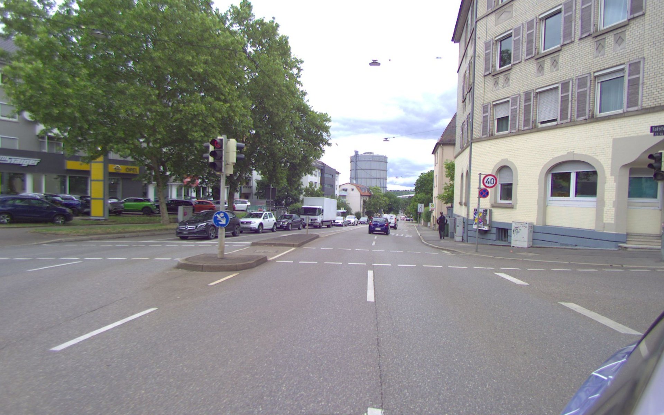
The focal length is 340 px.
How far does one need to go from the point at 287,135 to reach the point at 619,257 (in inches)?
976

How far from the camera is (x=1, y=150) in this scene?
2715cm

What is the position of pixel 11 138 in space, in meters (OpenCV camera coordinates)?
(-28.36, -5.59, 30.83)

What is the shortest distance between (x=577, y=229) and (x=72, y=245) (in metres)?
20.6

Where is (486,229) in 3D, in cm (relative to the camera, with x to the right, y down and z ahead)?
(787, 122, 1704)

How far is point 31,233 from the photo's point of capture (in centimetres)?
1698

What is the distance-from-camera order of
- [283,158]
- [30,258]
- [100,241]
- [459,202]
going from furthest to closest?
[283,158] → [459,202] → [100,241] → [30,258]

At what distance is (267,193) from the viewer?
40.6 metres

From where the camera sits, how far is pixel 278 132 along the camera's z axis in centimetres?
2845

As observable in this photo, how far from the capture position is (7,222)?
19.8 meters

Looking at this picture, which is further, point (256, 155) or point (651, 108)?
point (256, 155)

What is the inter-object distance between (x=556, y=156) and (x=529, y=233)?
3.29m

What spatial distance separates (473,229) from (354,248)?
26.3ft

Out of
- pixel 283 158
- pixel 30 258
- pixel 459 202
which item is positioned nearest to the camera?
pixel 30 258

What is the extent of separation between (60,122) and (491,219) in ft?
68.7

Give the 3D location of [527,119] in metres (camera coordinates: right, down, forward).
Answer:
(8.92, -3.62, 15.30)

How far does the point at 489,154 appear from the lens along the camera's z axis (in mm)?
17311

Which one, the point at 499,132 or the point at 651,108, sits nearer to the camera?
the point at 651,108

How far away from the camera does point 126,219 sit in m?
27.7

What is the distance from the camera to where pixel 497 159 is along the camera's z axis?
16828mm

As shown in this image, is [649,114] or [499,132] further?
[499,132]

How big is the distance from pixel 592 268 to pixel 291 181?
30.2 meters

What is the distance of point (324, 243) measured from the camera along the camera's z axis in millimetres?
15967
